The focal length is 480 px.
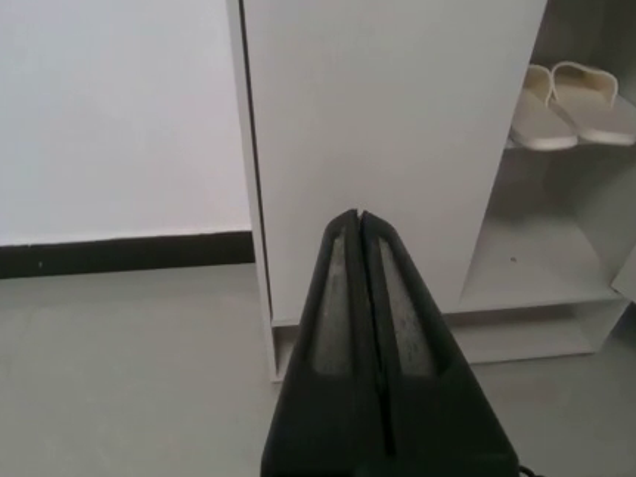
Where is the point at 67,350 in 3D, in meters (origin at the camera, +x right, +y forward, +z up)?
(-0.416, 0.794, -0.186)

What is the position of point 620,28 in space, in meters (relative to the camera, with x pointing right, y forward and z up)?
(0.435, 0.692, 0.302)

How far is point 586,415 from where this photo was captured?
73.3cm

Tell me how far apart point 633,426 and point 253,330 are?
61.6 centimetres

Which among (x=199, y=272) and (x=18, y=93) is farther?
(x=199, y=272)

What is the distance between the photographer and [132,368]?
77.3cm

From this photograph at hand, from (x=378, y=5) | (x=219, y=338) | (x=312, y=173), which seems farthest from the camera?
(x=219, y=338)

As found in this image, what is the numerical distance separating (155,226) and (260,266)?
382 mm

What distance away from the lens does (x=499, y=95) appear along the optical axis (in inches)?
18.68

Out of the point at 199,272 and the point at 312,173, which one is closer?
the point at 312,173

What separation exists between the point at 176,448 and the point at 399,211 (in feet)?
1.521

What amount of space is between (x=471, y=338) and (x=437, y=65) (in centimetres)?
49.9

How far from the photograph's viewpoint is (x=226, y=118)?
75.9 cm

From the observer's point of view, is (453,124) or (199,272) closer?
(453,124)

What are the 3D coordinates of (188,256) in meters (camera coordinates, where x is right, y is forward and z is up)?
(-0.243, 0.902, -0.033)

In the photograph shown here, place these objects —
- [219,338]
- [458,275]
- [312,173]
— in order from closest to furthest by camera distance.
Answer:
1. [312,173]
2. [458,275]
3. [219,338]

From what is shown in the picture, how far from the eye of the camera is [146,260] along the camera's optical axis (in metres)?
0.899

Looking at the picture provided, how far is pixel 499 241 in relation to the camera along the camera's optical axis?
0.784m

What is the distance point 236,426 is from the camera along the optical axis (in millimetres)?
709

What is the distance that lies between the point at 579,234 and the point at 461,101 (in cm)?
45.6

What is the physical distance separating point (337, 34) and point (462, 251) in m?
0.319

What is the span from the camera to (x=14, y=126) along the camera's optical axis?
733 millimetres

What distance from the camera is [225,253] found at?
0.908 metres
